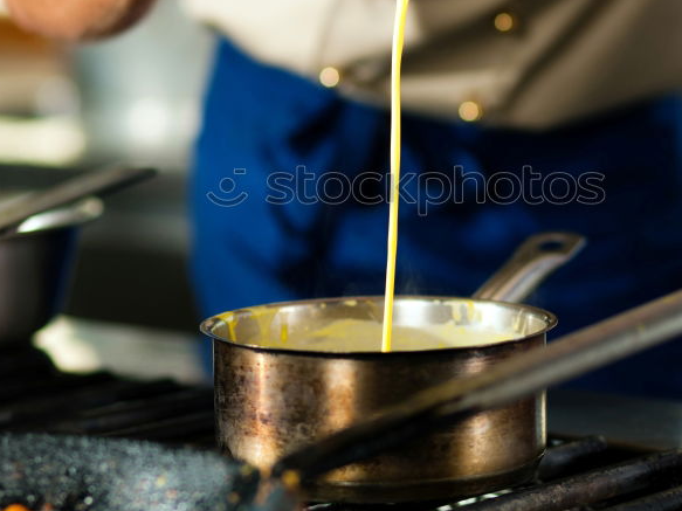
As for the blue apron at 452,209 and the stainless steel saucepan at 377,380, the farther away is the blue apron.
